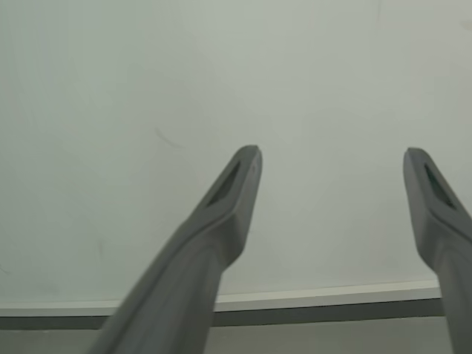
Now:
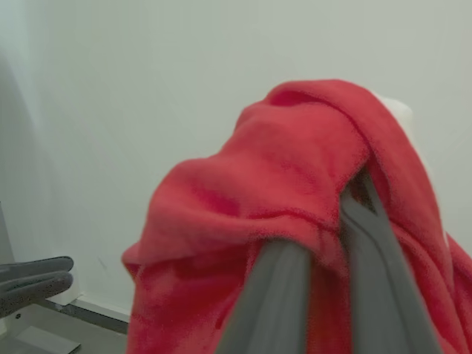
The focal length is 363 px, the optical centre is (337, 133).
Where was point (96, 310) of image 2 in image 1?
[12, 314]
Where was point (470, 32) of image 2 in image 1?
out of view
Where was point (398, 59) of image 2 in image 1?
out of view
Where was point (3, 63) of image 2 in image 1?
out of view
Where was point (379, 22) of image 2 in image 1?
out of view
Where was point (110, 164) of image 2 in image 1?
out of view
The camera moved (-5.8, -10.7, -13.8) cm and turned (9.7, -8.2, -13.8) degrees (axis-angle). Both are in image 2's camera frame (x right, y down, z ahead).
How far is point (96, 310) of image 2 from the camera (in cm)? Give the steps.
Match in image 1: (12, 314)
Lens distortion: too large to triangulate
Depth by eye ~ 89.4 cm
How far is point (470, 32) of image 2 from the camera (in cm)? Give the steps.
Match in image 1: out of view, so can't triangulate
Depth by eye ~ 50.0 cm
